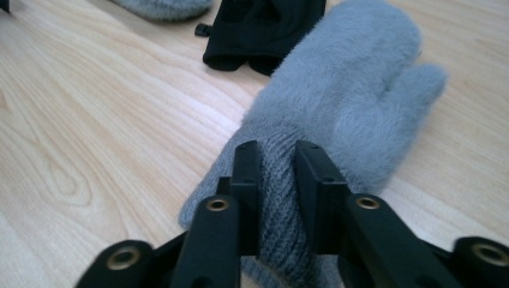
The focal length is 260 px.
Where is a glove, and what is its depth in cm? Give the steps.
Location: (348, 95)
Opposite edges: (257, 98), (384, 184)
Apparent size = sqrt((384 - 257)**2 + (184 - 98)**2) = 153 px
Real size ~ 8.4 cm
Depth = focal length * real size / apparent size = 260 * 8.4 / 153 = 14.3 cm
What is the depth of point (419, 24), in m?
0.238
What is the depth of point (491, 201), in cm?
15.2
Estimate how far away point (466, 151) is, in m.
0.170
